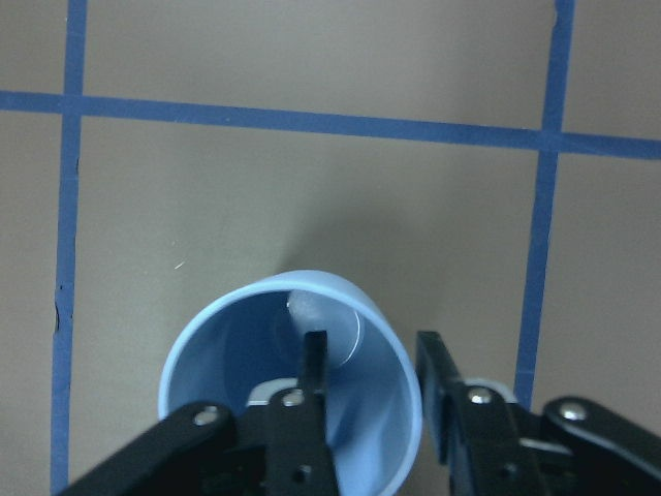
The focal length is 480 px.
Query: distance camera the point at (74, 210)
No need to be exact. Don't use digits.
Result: ten inches
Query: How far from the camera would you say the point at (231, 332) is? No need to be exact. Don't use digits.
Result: eight inches
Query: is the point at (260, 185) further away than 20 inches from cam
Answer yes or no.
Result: no
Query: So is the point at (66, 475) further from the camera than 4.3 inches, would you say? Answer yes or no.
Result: yes
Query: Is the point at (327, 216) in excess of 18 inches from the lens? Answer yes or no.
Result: no
